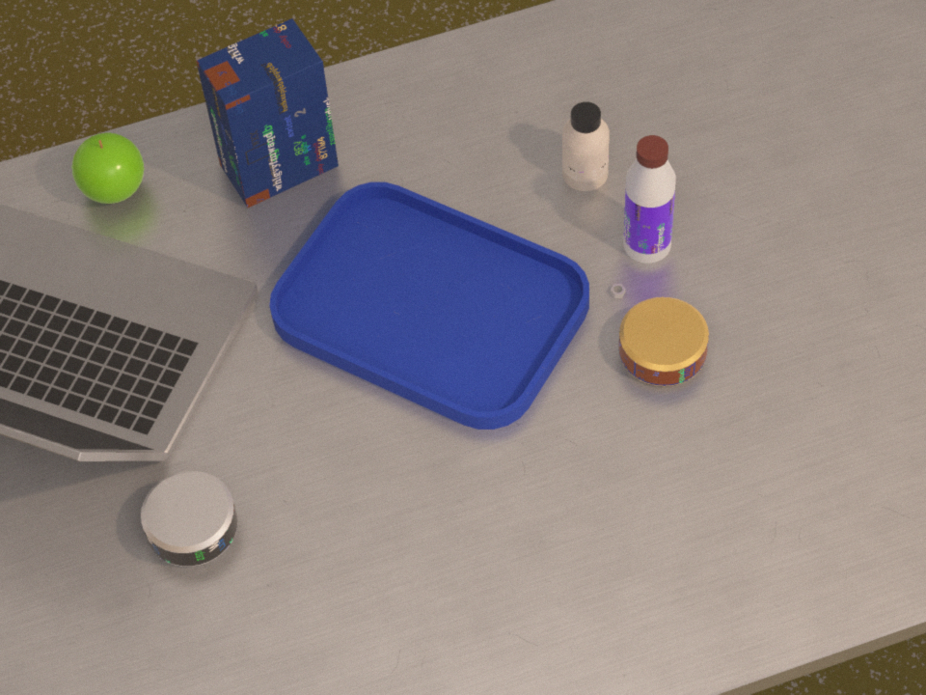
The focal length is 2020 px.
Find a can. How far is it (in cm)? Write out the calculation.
Location: (189, 518)
Opposite edges: (174, 474), (204, 563)
Apparent span = √((204 − 174)² + (563 − 474)²) = 94 px
True span ≈ 8.8 cm
Distance = focal length × true span ÷ apparent span = 2020 × 8.8 ÷ 94 = 189.1 cm
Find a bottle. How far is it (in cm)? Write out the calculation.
Location: (649, 202)
Opposite edges: (625, 197), (674, 200)
Apparent span = √((674 − 625)² + (200 − 197)²) = 49 px
True span ≈ 4.6 cm
Distance = focal length × true span ÷ apparent span = 2020 × 4.6 ÷ 49 = 189.6 cm
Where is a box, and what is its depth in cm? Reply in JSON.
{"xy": [269, 112], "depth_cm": 197.6}
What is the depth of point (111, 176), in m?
2.032
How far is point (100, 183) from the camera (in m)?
2.034
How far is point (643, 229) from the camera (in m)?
1.966
